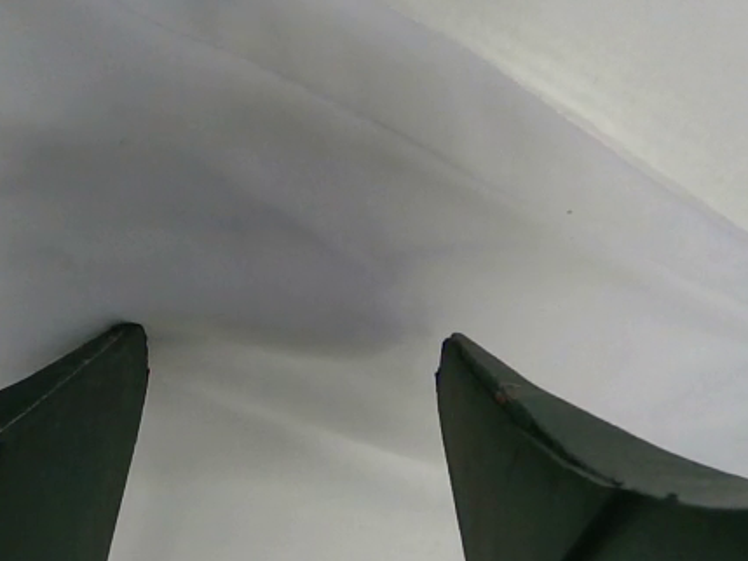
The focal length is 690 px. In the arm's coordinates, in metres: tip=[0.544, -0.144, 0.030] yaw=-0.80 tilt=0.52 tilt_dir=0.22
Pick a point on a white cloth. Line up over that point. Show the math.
White cloth: at (84, 84)
Going straight down, the gripper lands at: (279, 325)
Offset right in the image ~ -0.035 m
Offset up in the image ~ 0.057 m
Image right, in the arm's axes = (cos(yaw), sin(yaw)) = (cos(-0.80), sin(-0.80)) = (0.697, -0.717)
Image up, in the arm's axes = (-sin(yaw), cos(yaw)) = (0.717, 0.697)
Move = offset right * image right + offset up * image up = -0.035 * (0.697, -0.717) + 0.057 * (0.717, 0.697) = (0.016, 0.065) m
Goal = tip + move = (0.544, -0.144) + (0.016, 0.065) = (0.560, -0.079) m
Length of the move = sqrt(0.016**2 + 0.065**2) = 0.067 m
Already lined up (within 0.02 m)? 0.067 >= 0.02, so no
